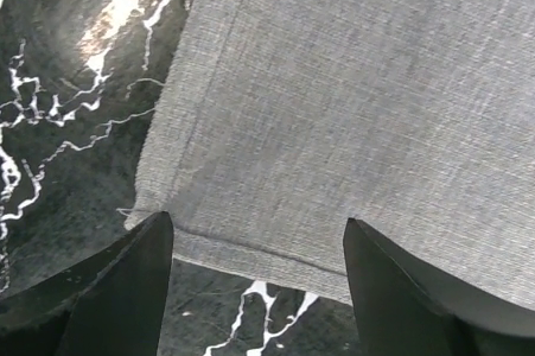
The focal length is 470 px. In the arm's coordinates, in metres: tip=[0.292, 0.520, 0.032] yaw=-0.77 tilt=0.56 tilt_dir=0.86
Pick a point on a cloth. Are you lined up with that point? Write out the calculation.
Cloth: at (405, 56)
Where the gripper would land: (255, 210)
Error right in the image ≈ 0.047 m
Error up in the image ≈ 0.052 m
Image right, in the arm's axes = (cos(yaw), sin(yaw)) = (cos(-0.77), sin(-0.77)) = (0.718, -0.696)
Image up, in the arm's axes = (-sin(yaw), cos(yaw)) = (0.696, 0.718)
Move = error right × image right + error up × image up = 0.047 × (0.718, -0.696) + 0.052 × (0.696, 0.718) = (0.070, 0.005) m
Target = tip + move = (0.292, 0.520) + (0.070, 0.005) = (0.362, 0.525) m
Distance to move = √(0.070² + 0.005²) = 0.070 m
Lined up (within 0.02 m)? 0.070 ≥ 0.02, so no
